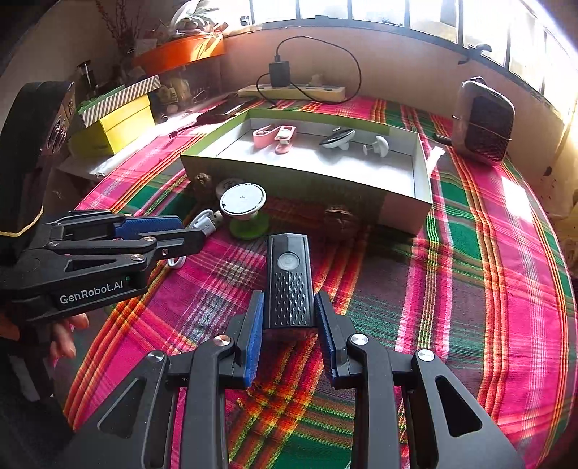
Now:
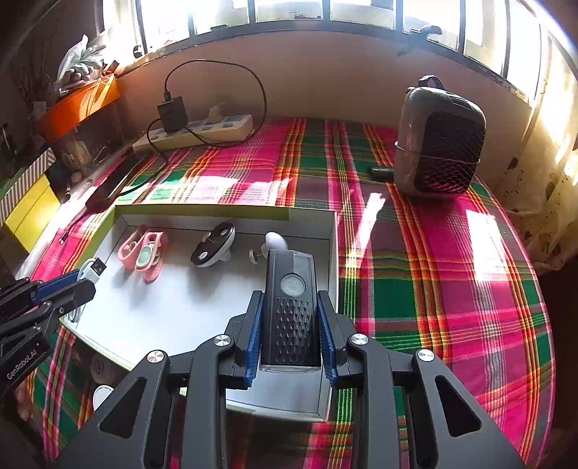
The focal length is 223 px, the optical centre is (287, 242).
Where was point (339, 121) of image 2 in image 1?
[411, 107]
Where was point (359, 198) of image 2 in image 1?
[428, 146]
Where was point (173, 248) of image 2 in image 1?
[300, 140]
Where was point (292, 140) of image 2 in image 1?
[377, 109]
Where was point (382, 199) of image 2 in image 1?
[443, 151]
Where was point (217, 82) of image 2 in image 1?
[317, 58]
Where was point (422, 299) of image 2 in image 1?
[472, 201]
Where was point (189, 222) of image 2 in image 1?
[314, 128]
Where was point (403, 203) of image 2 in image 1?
[457, 157]
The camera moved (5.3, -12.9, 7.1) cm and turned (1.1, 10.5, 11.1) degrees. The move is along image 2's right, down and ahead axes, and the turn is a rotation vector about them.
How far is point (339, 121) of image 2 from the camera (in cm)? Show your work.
Same point in image 1: (411, 107)
Lens distortion: too large to triangulate
Estimated depth ≈ 39.1 cm
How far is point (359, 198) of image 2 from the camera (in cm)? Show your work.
Same point in image 1: (428, 146)
Lens distortion: too large to triangulate
Estimated depth ≈ 23.4 cm
